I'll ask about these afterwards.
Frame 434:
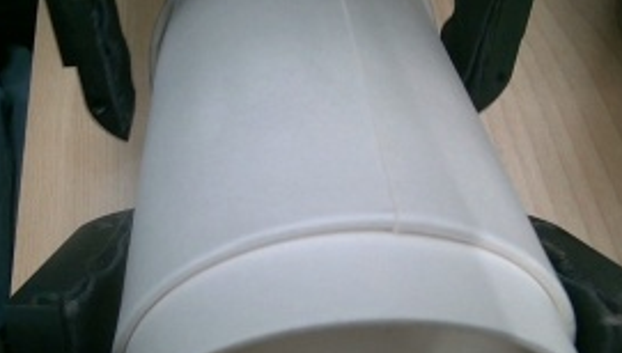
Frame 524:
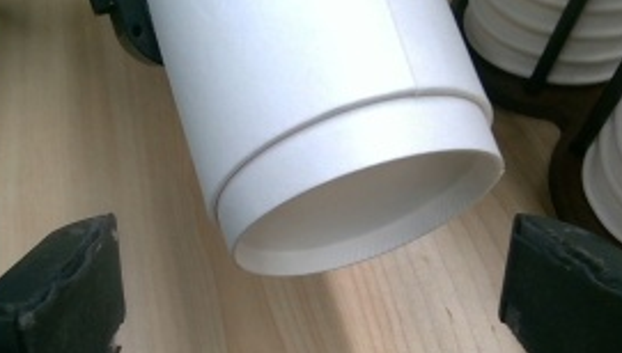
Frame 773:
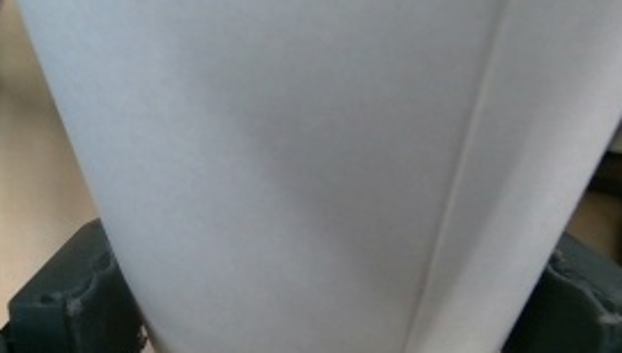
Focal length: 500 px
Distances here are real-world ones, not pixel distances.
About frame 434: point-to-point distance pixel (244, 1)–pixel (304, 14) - 1.3 centimeters
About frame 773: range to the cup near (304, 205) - 4.8 centimeters
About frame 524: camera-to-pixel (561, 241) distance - 8.6 centimeters
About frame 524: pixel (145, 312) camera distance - 21.3 centimeters
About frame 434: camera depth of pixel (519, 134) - 19.8 centimeters
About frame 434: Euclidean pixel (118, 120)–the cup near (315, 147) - 7.6 centimeters
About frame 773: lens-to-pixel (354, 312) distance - 5.7 centimeters
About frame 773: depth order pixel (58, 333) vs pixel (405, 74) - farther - pixel (58, 333)
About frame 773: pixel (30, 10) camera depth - 4.7 centimeters
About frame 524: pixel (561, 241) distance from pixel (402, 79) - 3.9 centimeters
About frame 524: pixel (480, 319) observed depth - 20.3 centimeters
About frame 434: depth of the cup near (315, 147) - 6.5 centimeters
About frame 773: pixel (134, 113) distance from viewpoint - 4.7 centimeters
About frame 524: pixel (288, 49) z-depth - 9.6 centimeters
